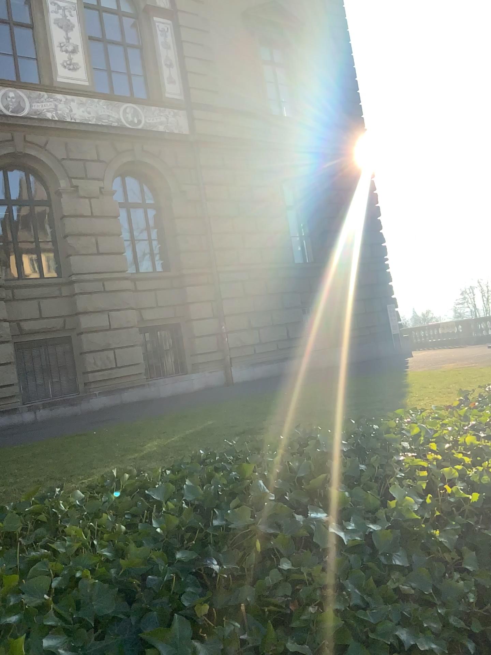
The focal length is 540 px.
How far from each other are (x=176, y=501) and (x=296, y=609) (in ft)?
1.25

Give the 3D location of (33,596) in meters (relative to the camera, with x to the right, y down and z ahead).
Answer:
(-0.34, 0.44, 0.88)

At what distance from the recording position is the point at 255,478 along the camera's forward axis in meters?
1.27

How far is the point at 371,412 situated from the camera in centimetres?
189

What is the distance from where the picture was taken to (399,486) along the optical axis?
1266 mm

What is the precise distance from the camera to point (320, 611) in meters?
0.89

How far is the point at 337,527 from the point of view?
1084 millimetres

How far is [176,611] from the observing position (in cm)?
88

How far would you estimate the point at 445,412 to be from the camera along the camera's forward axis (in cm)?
184

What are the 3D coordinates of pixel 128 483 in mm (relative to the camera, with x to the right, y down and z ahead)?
(-313, 439, 1465)

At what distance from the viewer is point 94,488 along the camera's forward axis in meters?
1.40

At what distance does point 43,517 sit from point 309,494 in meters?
0.62

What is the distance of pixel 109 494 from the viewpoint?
133 cm

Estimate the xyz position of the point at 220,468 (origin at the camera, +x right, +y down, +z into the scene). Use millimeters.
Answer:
(-64, 387, 1425)

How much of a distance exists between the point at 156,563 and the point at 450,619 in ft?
1.74

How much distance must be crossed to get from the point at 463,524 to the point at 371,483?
0.21 m
